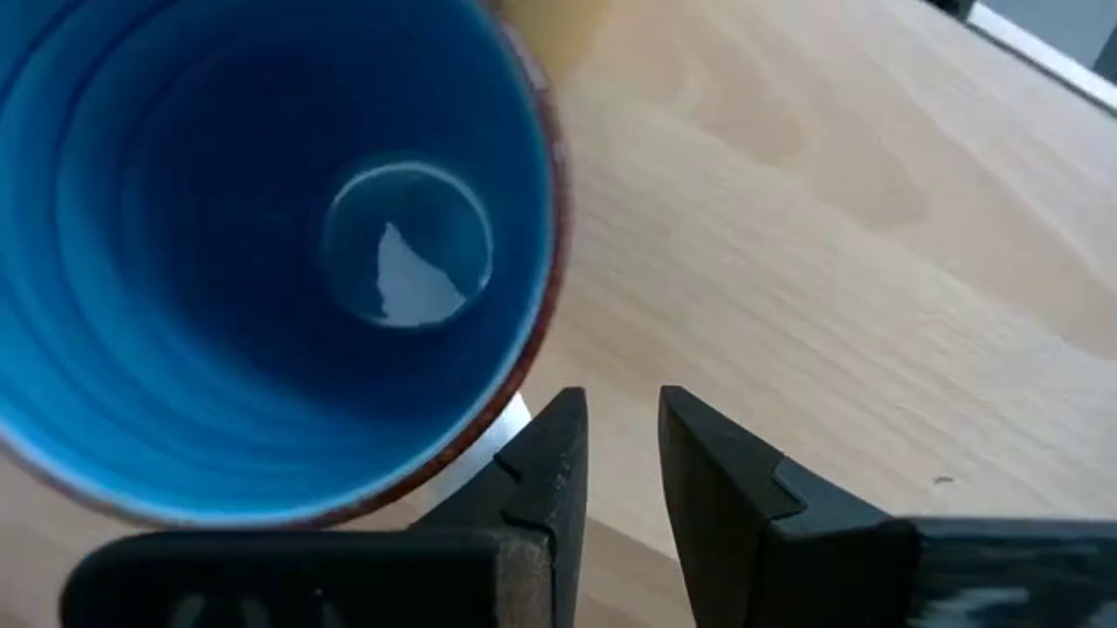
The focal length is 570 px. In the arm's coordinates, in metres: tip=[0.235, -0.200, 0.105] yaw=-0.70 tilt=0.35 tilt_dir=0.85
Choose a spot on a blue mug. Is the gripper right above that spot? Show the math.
Blue mug: pixel (332, 191)
Going straight down, the gripper lands at: (599, 372)
Offset right in the image ≈ -0.080 m
Offset up in the image ≈ 0.055 m
Image right, in the arm's axes = (cos(yaw), sin(yaw)) = (cos(-0.70), sin(-0.70)) = (0.765, -0.644)
Image up, in the arm's axes = (-sin(yaw), cos(yaw)) = (0.644, 0.765)
Move = offset right × image right + offset up × image up = -0.080 × (0.765, -0.644) + 0.055 × (0.644, 0.765) = (-0.026, 0.094) m
New position = tip + move = (0.235, -0.200) + (-0.026, 0.094) = (0.209, -0.106) m
Length of the move = √((-0.026)² + 0.094²) = 0.098 m
Lined up (within 0.02 m)? 0.098 ≥ 0.02, so no
